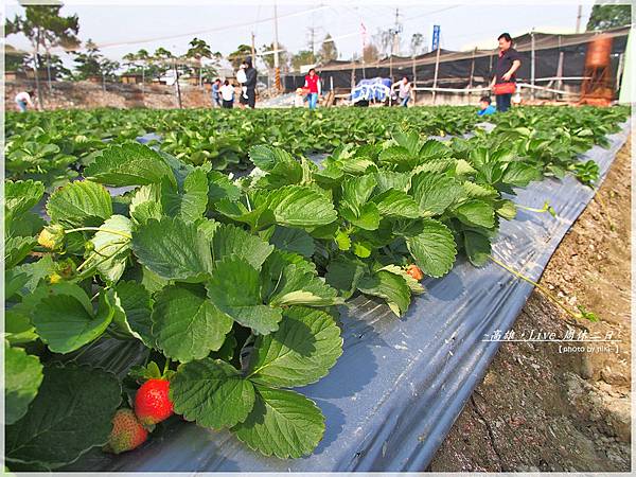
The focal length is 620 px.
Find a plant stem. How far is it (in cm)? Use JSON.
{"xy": [537, 287], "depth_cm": 98.1}
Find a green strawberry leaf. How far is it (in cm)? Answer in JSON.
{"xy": [65, 417], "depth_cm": 43.9}
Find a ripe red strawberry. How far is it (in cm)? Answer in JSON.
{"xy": [153, 402], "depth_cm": 46.3}
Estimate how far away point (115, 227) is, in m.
0.534
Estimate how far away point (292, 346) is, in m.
0.502
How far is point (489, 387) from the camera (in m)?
0.735
